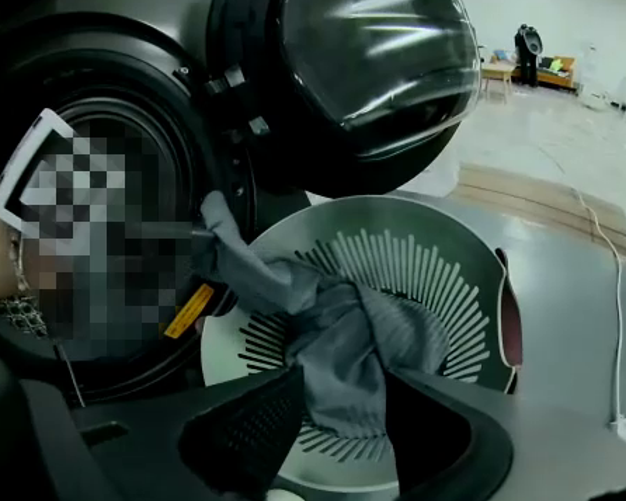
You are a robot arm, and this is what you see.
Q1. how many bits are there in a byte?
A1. eight bits

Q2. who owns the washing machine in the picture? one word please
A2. unknown

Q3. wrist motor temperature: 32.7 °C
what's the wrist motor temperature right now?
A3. 32.7 °c

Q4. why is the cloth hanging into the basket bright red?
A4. it's not red, the cloth is a dull grey-blue.

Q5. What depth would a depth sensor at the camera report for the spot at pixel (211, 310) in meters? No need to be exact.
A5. That's 0.33 m.

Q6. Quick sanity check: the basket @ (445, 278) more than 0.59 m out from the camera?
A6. No

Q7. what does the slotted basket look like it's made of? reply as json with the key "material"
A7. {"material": "plastic"}

